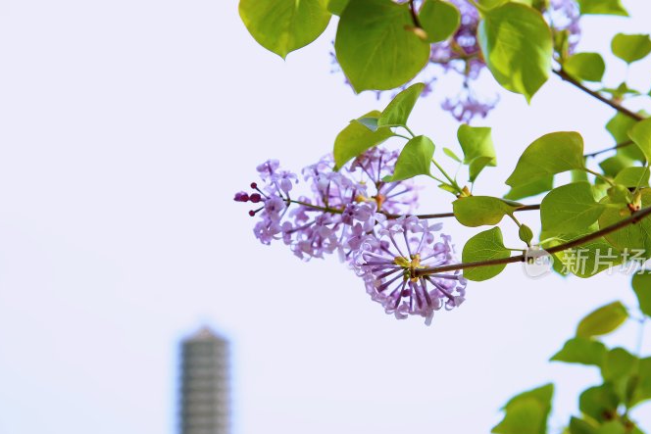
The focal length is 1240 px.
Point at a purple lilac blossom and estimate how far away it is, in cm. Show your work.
Position in the image: (401, 267)
Edge pixels: (376, 239), (452, 308)
Span in the image = √((452 − 376)² + (308 − 239)²) = 103 px
Physical span ≈ 6.2 cm
Depth = focal length × physical span ÷ span in the image = 1240 × 6.2 ÷ 103 = 74.6 cm
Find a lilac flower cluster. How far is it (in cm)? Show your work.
Position in the image: (359, 229)
Edge pixels: (259, 170), (463, 290)
Span in the image = √((463 − 259)² + (290 − 170)²) = 237 px
Physical span ≈ 15.4 cm
Depth = focal length × physical span ÷ span in the image = 1240 × 15.4 ÷ 237 = 80.6 cm
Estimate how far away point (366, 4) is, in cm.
64.8
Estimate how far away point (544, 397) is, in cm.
108.1
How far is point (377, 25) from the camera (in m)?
0.652
